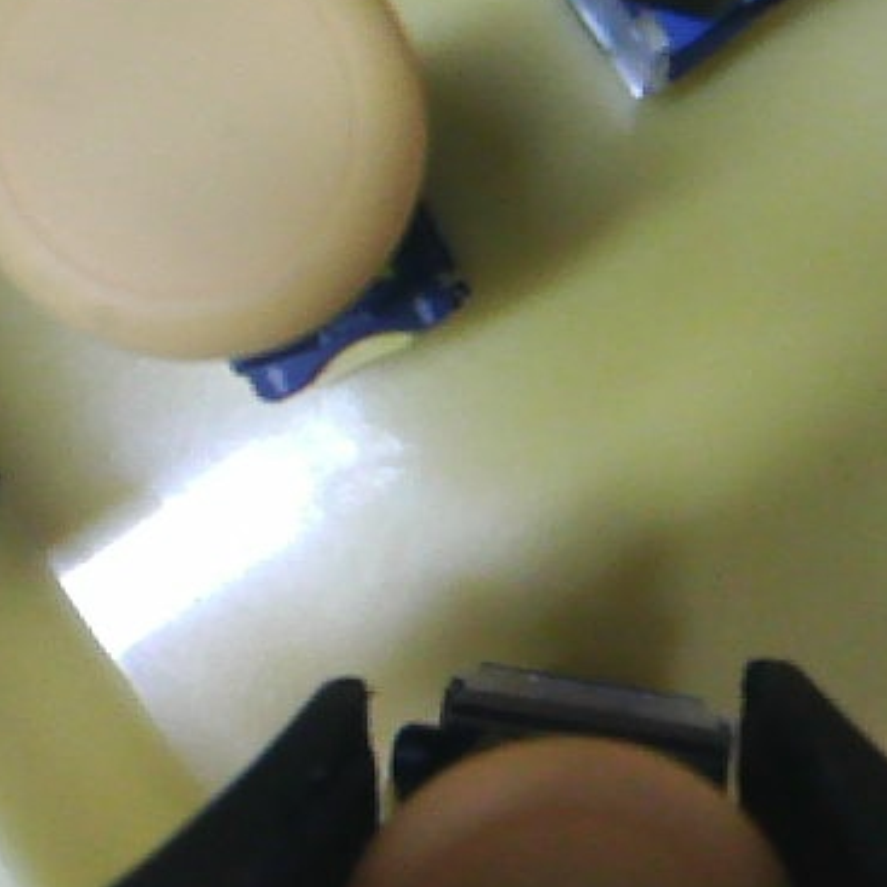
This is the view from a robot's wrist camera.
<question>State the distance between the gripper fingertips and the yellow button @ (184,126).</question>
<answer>Roughly 69 millimeters</answer>
